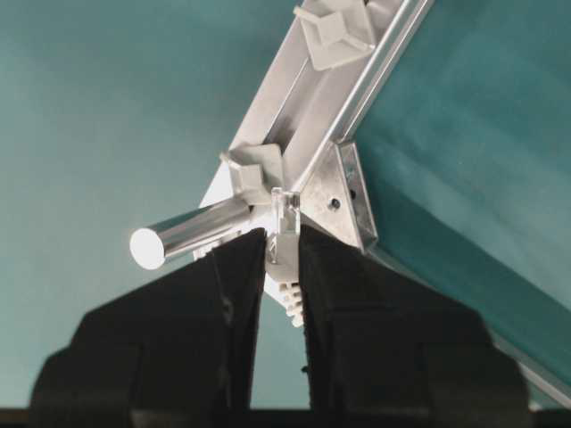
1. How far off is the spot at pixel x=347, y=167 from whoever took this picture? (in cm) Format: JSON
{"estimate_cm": 19.7}
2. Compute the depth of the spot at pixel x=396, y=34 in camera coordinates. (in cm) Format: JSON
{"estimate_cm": 17.7}
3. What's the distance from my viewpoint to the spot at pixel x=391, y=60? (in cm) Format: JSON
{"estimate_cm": 19.1}
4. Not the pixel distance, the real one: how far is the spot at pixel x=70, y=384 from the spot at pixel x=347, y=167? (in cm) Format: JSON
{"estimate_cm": 14.1}
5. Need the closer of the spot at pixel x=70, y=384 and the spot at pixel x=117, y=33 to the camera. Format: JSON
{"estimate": "spot at pixel x=70, y=384"}
